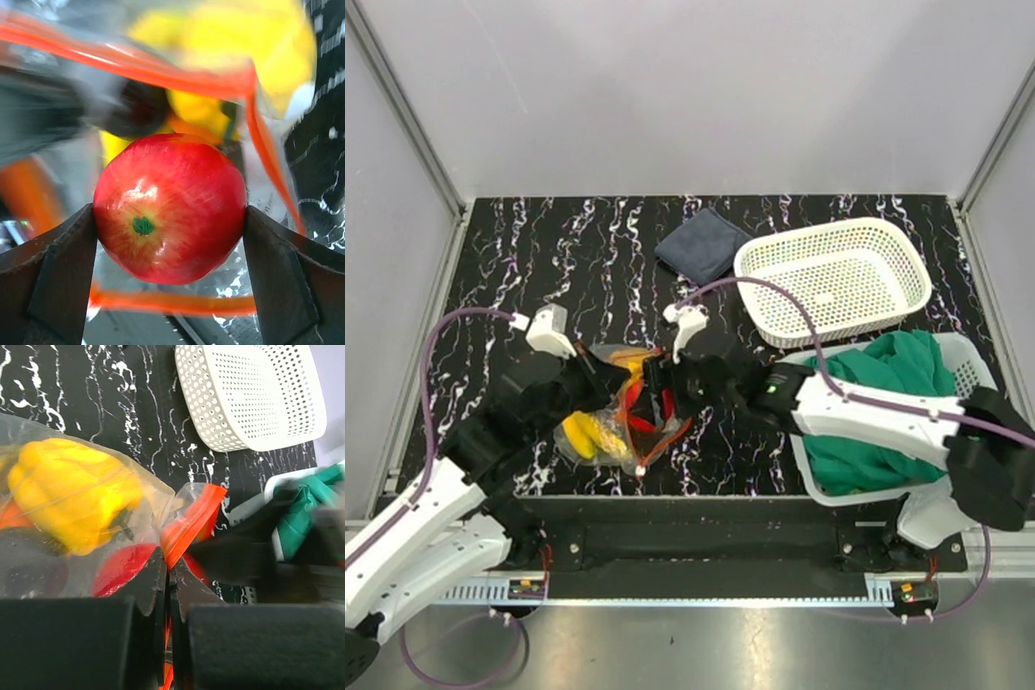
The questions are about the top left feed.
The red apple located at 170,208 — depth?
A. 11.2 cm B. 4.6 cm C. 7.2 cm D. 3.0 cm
A

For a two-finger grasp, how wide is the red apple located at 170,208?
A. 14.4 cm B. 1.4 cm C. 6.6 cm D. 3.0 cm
C

